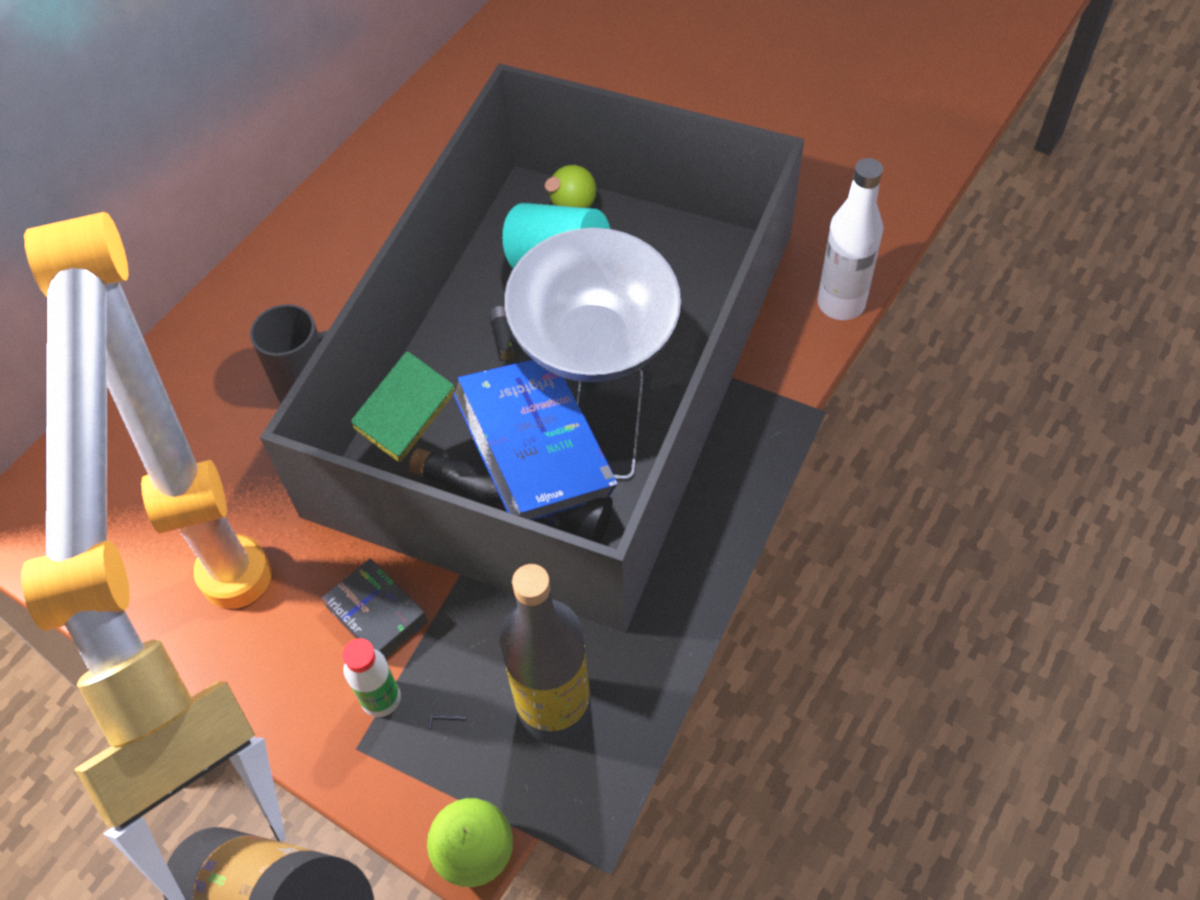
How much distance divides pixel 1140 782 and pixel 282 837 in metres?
1.632

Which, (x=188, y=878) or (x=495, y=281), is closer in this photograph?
(x=188, y=878)

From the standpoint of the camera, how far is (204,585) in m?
1.329

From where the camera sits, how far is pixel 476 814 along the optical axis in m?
1.152

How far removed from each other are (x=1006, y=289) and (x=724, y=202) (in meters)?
1.351

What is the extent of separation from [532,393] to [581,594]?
230mm

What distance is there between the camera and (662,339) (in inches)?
53.32

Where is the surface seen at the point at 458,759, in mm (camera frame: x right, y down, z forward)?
(-144, 315, 1253)

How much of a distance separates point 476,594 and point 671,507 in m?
0.235

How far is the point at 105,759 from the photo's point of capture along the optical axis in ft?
3.228

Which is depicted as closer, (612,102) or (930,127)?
(612,102)

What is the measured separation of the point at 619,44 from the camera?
5.970 feet

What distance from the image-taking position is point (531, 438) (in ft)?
4.329

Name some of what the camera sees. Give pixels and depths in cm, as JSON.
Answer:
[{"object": "box", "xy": [375, 608], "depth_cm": 131.6}, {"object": "bottle", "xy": [545, 661], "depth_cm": 109.1}]

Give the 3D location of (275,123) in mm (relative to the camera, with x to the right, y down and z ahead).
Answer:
(-419, -422, 1591)

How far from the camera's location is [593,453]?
4.373 ft

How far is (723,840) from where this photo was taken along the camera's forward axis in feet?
6.920

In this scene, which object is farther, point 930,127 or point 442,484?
point 930,127
